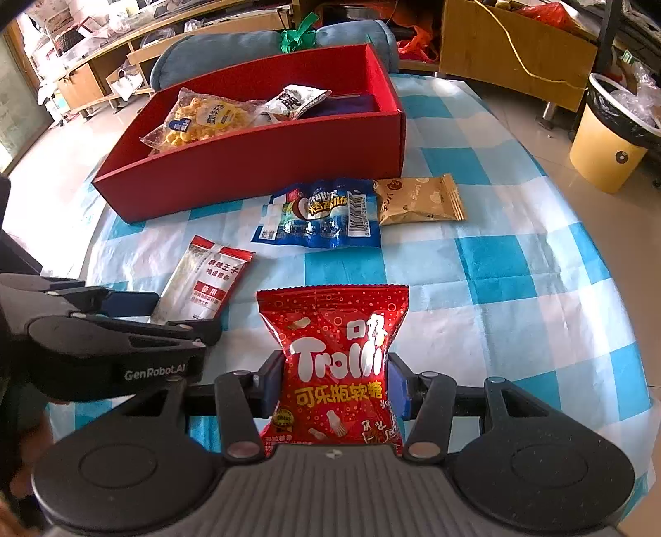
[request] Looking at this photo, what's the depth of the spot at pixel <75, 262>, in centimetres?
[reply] It's roughly 26.7 centimetres from the lens.
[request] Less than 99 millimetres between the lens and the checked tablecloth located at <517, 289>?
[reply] no
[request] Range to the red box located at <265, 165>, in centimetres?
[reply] Somewhere near 23.2 centimetres.
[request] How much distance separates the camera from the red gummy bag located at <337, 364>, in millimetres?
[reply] It's roughly 134 millimetres from the lens.
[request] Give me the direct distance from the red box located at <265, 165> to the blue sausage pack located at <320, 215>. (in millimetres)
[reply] Best guess: 66 millimetres.
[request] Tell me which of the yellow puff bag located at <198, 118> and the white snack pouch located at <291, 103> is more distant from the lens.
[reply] The white snack pouch, I'd say.
